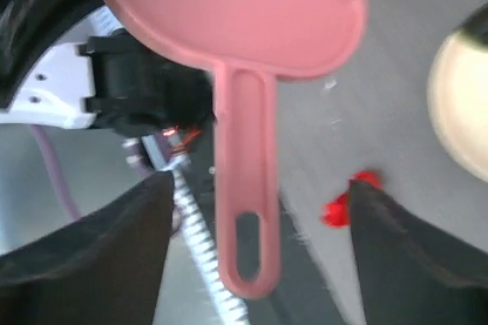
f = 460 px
In a depth visualization where nearer surfaces are drawn brighter, which would appear darker, the red scrap at pixel [334, 217] or the pink brush at pixel [259, 6]? -> the red scrap
If x runs from the photo's left edge rightward, is the pink brush at pixel [259, 6]'s x minus the red scrap at pixel [334, 217]'s x positive? -> no
Comparing closeness to the camera, which of these claims is a mistake: the pink brush at pixel [259, 6] is nearer or the red scrap at pixel [334, 217] is nearer? -> the red scrap is nearer
With x increasing toward the image's left edge, which of the red scrap at pixel [334, 217] or the pink brush at pixel [259, 6] has the smaller x? -> the red scrap
